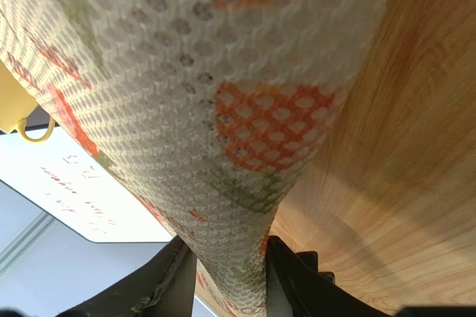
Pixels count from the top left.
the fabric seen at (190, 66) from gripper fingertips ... 3.7 inches
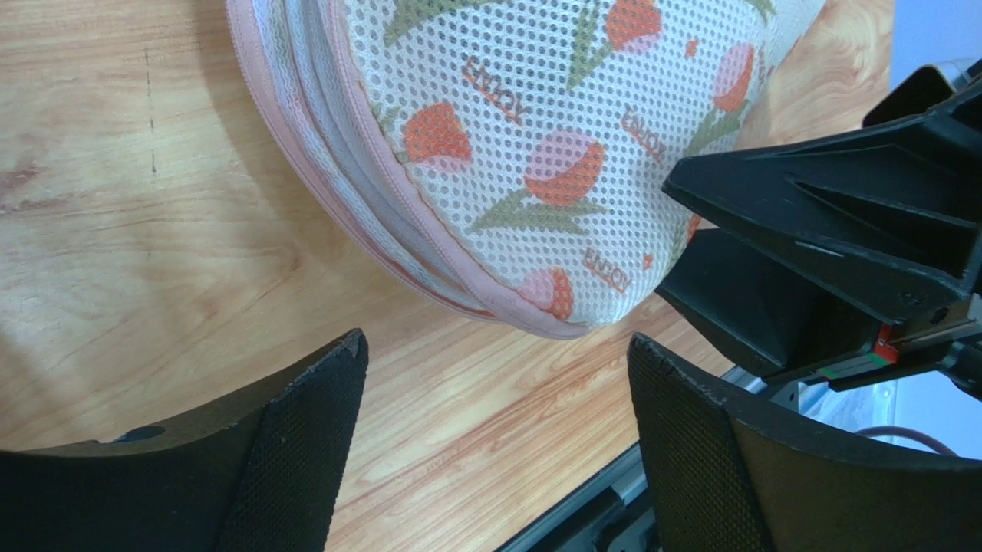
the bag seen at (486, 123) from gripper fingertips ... 2.5 inches
